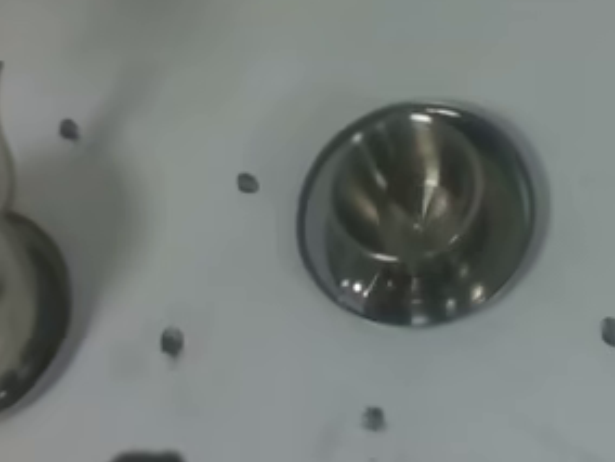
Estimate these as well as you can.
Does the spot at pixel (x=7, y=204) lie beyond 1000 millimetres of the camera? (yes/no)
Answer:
no
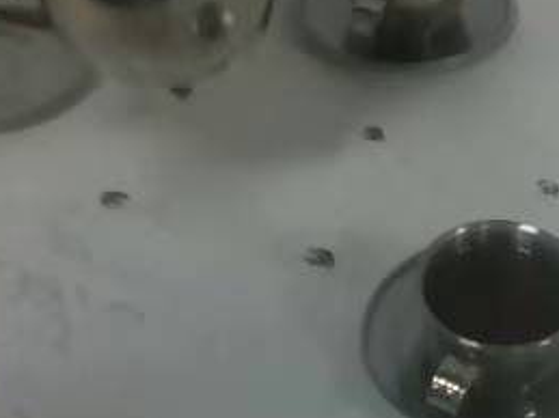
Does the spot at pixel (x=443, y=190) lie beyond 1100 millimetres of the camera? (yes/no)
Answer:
no
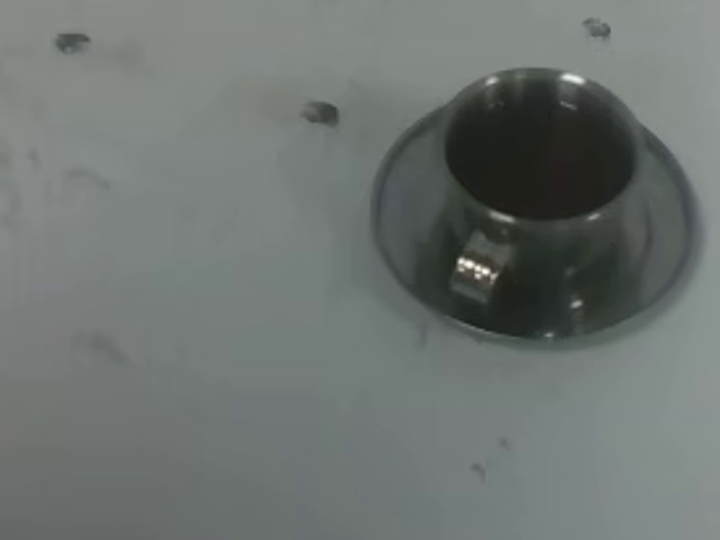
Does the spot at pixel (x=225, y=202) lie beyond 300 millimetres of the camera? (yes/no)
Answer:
yes
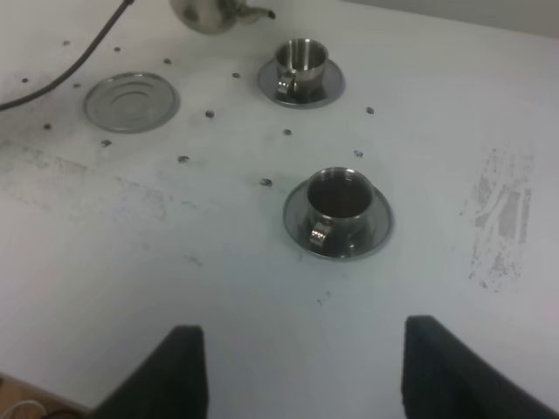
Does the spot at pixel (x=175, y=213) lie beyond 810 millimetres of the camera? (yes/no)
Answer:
no
